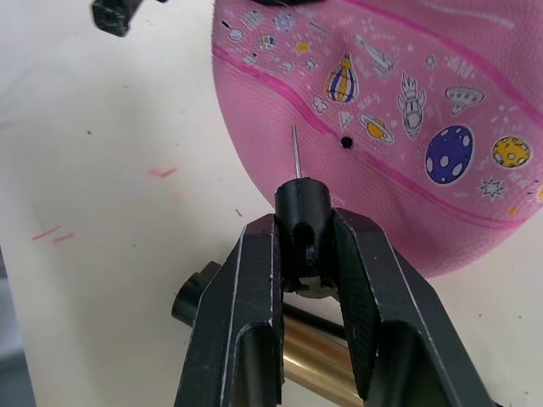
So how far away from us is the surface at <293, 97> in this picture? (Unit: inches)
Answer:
Around 5.4 inches.
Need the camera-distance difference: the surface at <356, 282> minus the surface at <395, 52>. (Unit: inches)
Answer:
Around -2.1 inches.
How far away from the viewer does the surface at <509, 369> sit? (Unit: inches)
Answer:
Around 7.1 inches.
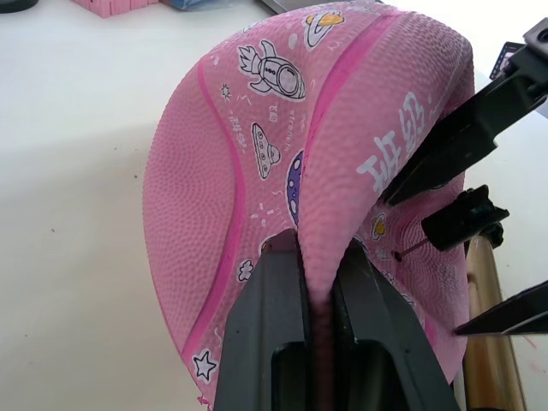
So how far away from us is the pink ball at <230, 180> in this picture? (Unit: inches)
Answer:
Around 5.0 inches.
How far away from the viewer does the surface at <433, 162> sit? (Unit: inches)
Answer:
Around 5.5 inches.
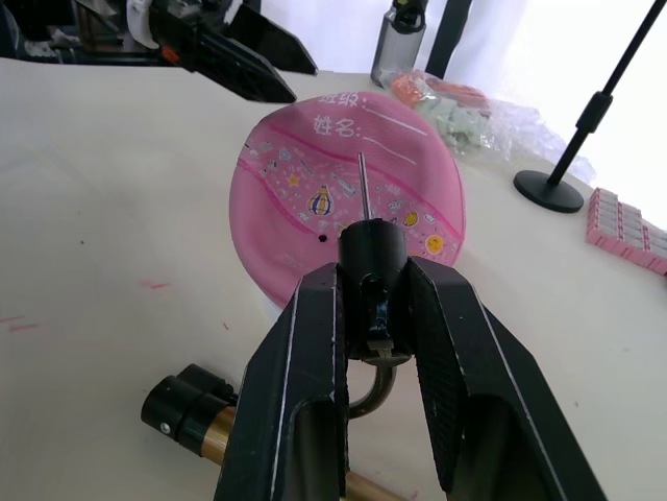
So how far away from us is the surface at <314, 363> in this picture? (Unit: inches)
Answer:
Around 2.5 inches.
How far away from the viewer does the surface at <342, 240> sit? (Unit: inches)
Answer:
Around 4.1 inches.
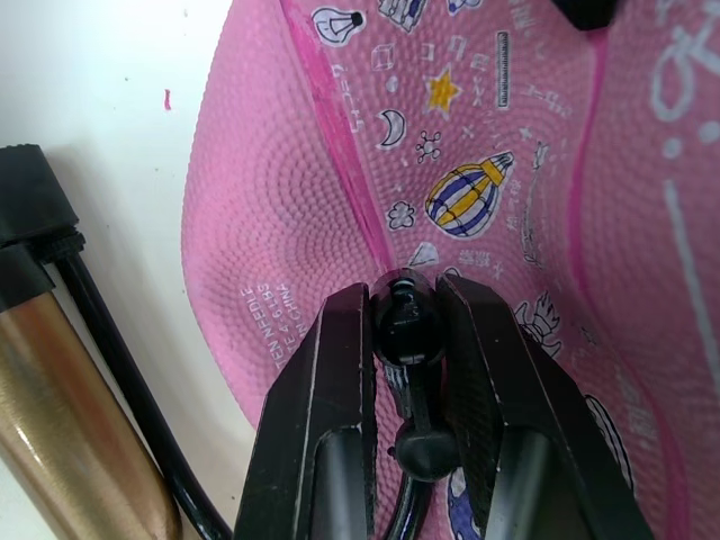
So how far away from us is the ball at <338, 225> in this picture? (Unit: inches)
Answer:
Around 3.9 inches.
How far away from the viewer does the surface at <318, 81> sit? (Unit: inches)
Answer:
Around 3.2 inches.
